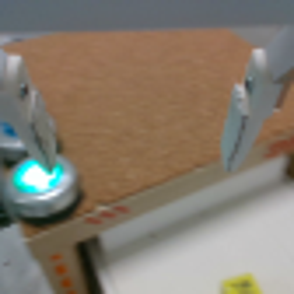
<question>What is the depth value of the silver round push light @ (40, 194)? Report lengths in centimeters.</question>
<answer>~34.4 cm.</answer>
